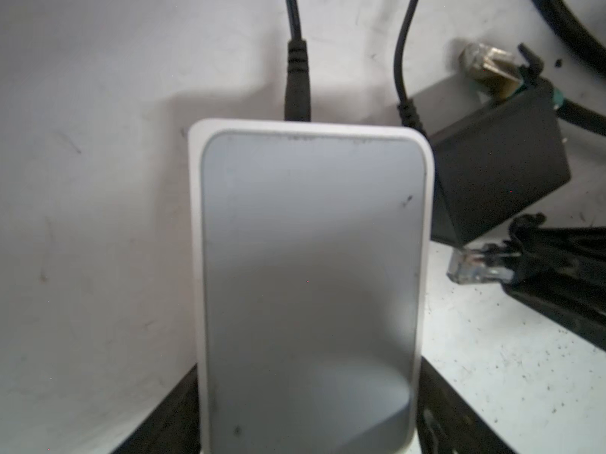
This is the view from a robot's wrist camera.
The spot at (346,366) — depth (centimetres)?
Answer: 7.7 cm
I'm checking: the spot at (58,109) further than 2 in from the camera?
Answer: yes
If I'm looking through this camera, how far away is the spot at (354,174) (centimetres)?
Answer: 7.2 cm
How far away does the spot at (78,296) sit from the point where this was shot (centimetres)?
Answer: 8.9 cm
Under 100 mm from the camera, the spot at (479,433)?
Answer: yes
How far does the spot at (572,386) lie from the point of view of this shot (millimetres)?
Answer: 146 mm
